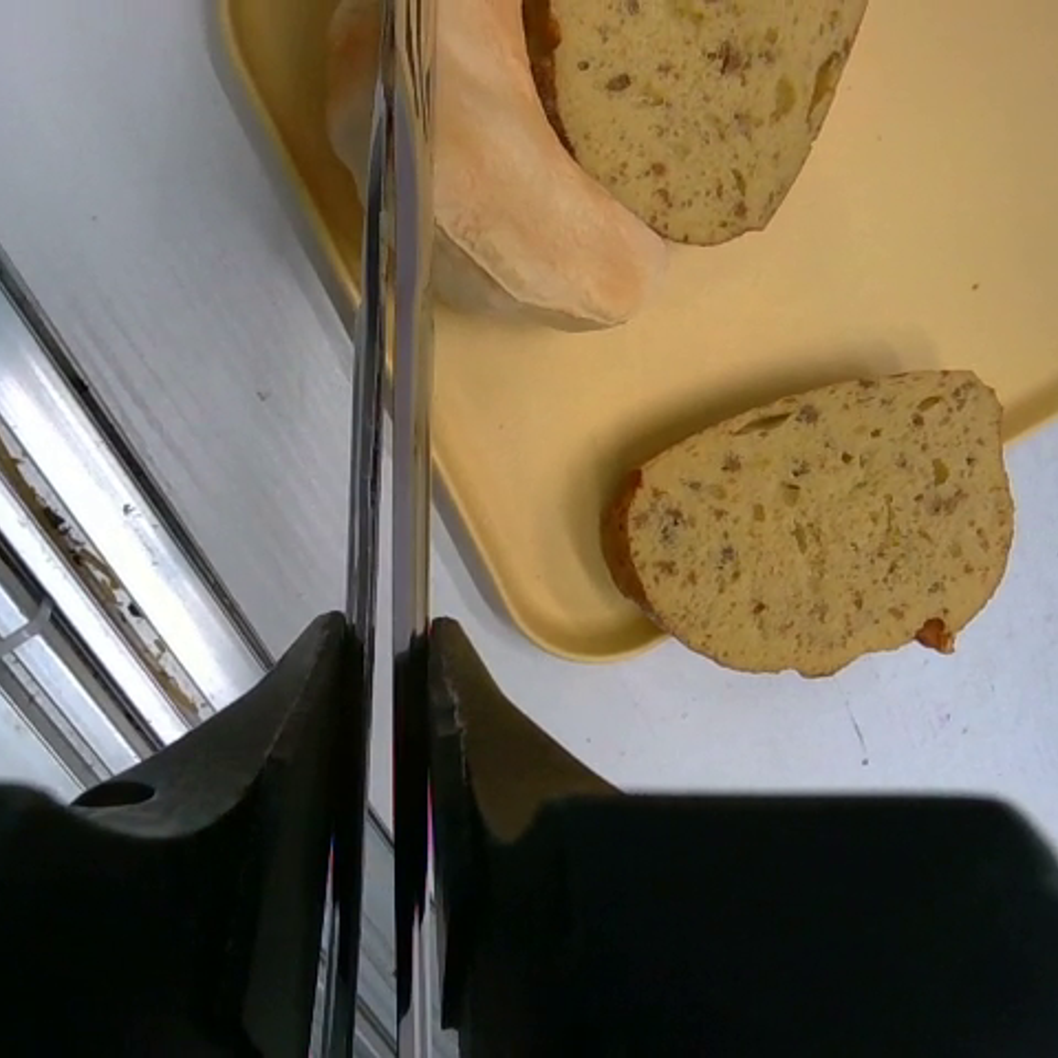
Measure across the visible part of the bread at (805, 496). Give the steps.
Real size ≈ 7.7 cm
Edge pixels: (787, 397), (837, 668)
Size in pixels = √((837 - 787)² + (668 - 397)²) = 276 px
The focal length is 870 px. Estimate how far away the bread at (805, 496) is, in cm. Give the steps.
Depth = focal length · real size / size in pixels = 870 · 7.7 / 276 = 24.3 cm
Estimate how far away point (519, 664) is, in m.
0.269
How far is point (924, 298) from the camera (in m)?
0.259
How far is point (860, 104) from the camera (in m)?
0.239
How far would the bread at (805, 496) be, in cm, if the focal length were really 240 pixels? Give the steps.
Depth = focal length · real size / size in pixels = 240 · 7.7 / 276 = 6.7 cm
